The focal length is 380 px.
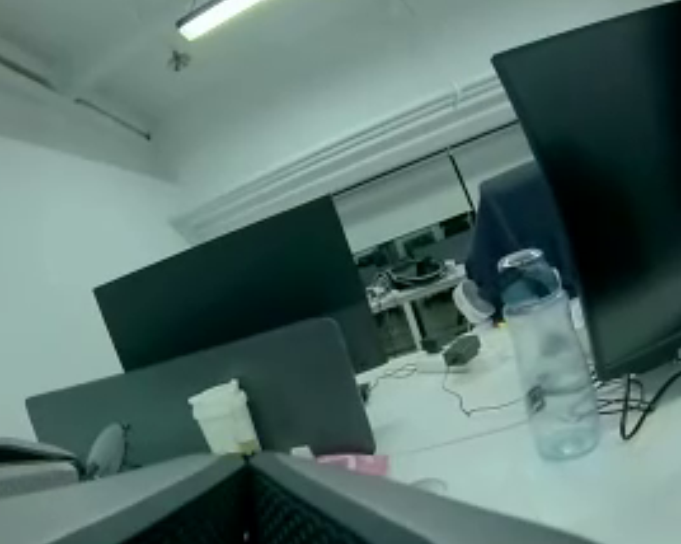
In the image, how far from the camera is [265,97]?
10.902 ft

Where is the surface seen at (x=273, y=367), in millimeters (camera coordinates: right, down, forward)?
(-107, 158, 614)

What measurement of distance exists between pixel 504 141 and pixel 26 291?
3.837 meters

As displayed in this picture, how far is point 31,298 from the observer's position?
5.327 ft

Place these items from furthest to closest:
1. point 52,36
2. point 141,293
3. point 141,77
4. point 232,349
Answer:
point 141,77
point 52,36
point 141,293
point 232,349

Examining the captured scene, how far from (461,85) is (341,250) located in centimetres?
265.4

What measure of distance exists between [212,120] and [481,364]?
11.315ft

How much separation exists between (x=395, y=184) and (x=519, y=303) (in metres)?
3.291

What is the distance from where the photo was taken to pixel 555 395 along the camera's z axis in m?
0.441

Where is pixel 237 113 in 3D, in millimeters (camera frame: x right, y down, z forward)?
(-937, -1527, 3389)

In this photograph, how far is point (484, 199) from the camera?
1.219 meters

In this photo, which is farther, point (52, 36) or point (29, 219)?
point (52, 36)

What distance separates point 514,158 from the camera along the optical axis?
3.361m

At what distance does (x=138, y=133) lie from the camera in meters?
3.412

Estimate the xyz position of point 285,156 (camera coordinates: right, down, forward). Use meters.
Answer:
(-0.466, -1.038, 3.321)

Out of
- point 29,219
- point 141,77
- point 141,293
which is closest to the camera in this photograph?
point 141,293

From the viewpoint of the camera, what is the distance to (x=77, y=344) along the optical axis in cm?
182.1

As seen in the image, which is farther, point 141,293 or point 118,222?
point 118,222

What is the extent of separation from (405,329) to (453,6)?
2817 millimetres

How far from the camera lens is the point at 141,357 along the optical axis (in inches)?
31.55

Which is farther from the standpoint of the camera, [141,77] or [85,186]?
[141,77]

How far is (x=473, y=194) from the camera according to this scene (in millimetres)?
3460

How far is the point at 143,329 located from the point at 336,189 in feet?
9.303
